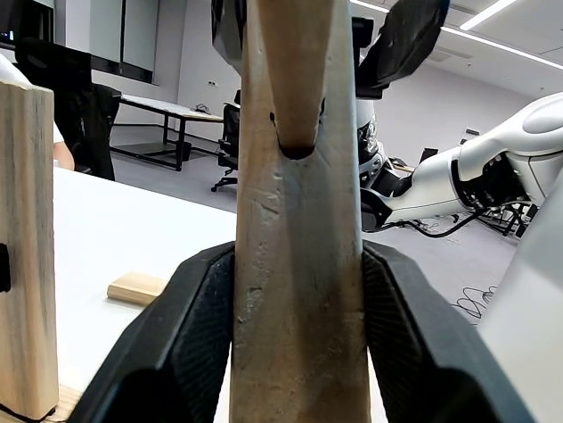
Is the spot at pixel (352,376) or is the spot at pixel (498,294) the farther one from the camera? the spot at pixel (498,294)
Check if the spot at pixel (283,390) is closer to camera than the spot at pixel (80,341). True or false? true
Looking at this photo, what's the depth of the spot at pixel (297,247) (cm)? 8.2 cm
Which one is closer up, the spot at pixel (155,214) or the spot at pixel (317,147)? the spot at pixel (317,147)
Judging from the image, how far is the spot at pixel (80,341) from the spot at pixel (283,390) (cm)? 29.6 cm
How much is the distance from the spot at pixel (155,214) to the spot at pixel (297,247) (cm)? 57.0 cm
